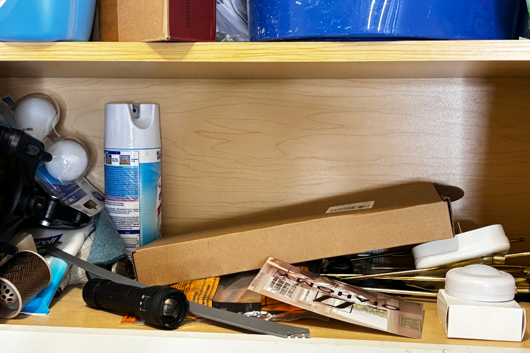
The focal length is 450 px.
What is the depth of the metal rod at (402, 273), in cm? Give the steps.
Endpoints: (339, 279), (492, 263)
True size ≈ 23.4 cm
Size in pixels = √((492 − 339)² + (279 − 263)²) = 154 px
Depth = focal length × true size ÷ size in pixels = 450 × 23.4 ÷ 154 = 68.4 cm
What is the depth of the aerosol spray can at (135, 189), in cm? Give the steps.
Endpoints: (126, 103), (130, 256)
True size ≈ 26.8 cm
Size in pixels = √((130 − 126)² + (256 − 103)²) = 153 px
Depth = focal length × true size ÷ size in pixels = 450 × 26.8 ÷ 153 = 78.8 cm
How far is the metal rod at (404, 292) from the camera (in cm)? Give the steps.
Endpoints: (363, 289), (437, 294)
True size ≈ 11.2 cm
Size in pixels = √((437 − 363)² + (294 − 289)²) = 74 px
Depth = focal length × true size ÷ size in pixels = 450 × 11.2 ÷ 74 = 68.1 cm
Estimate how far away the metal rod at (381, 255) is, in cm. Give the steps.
Endpoints: (349, 256), (411, 252)
True size ≈ 11.3 cm
Size in pixels = √((411 − 349)² + (256 − 252)²) = 62 px
Depth = focal length × true size ÷ size in pixels = 450 × 11.3 ÷ 62 = 82.0 cm
